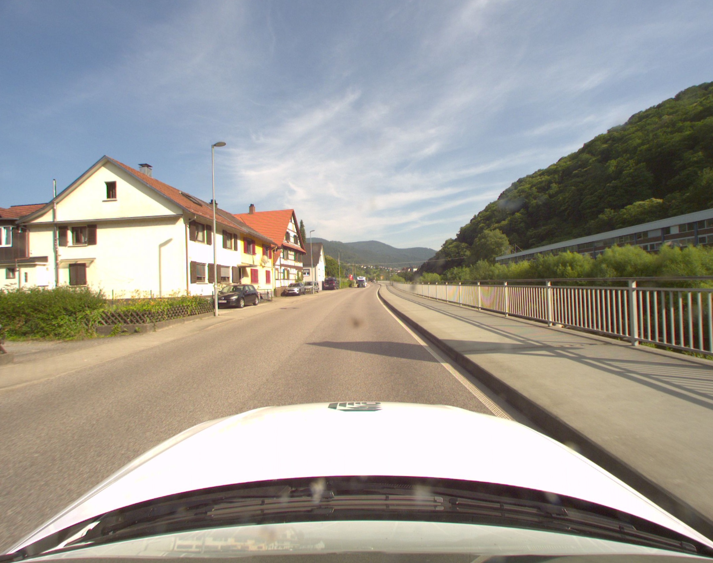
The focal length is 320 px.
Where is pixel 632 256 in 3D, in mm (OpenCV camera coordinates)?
(33989, -3097, 40412)

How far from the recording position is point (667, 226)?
60.0m

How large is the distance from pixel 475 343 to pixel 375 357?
2.16 m

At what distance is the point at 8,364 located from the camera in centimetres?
600

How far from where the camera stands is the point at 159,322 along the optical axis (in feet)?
35.3

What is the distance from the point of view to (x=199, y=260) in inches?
789

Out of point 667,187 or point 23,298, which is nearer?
point 667,187

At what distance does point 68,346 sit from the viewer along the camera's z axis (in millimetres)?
8548

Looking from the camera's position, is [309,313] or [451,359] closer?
[451,359]

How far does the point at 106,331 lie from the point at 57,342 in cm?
131

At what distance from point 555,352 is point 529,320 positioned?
4.28 meters

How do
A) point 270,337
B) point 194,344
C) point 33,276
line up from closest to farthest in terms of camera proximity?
point 194,344
point 270,337
point 33,276

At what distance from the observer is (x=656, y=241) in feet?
206

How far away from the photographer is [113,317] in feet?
33.6

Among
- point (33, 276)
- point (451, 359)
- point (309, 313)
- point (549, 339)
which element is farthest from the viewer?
point (33, 276)

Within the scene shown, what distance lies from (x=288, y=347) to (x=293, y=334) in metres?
2.07

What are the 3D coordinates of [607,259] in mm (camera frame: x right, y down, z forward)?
(34658, -2929, 45142)

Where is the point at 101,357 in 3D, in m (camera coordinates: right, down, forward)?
(-5.51, 1.63, 6.83)

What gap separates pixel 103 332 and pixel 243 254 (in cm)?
1717

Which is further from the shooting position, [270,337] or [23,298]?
[23,298]

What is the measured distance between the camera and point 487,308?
1225cm

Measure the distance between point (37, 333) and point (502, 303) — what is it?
15.3 m

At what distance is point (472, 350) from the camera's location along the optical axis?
6.18 m
